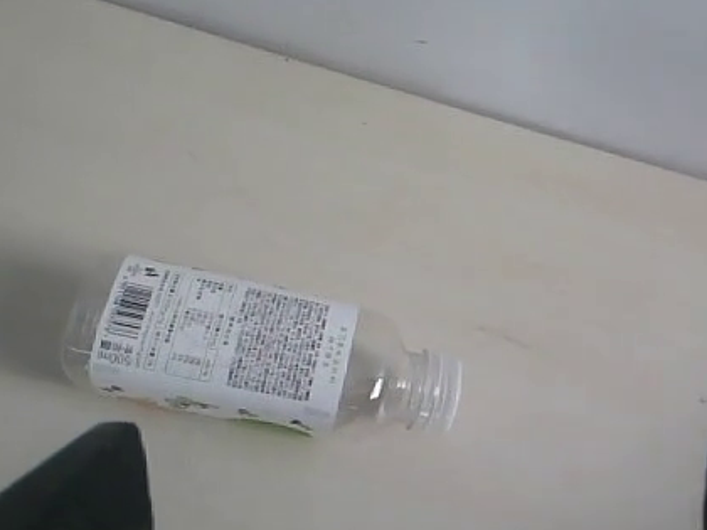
Q: How far is the bottle at pixel (253, 352) from where the fingertips are (millimetres)?
A: 263
